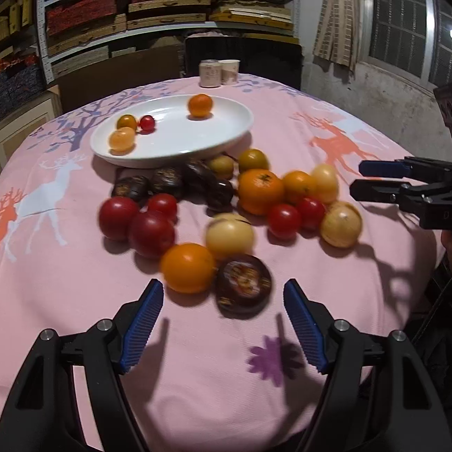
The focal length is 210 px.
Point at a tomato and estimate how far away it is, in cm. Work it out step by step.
Position in the image: (284, 218)
Endpoints: (284, 204), (284, 240)
Span in the image = 240 - 204 = 36 px
True span: about 3.1 cm
Depth = focal length * true span / span in the image = 210 * 3.1 / 36 = 18.1 cm
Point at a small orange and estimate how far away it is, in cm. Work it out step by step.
Position in the image: (259, 187)
Endpoints: (237, 192), (284, 192)
Span in the image = 284 - 237 = 47 px
True span: about 4.3 cm
Depth = focal length * true span / span in the image = 210 * 4.3 / 47 = 19.2 cm
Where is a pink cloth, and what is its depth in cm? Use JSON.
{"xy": [213, 382], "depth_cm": 10.6}
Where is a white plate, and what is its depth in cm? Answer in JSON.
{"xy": [178, 137], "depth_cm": 30.5}
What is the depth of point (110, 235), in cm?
16.6
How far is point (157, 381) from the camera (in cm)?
10.6
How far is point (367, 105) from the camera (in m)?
1.10
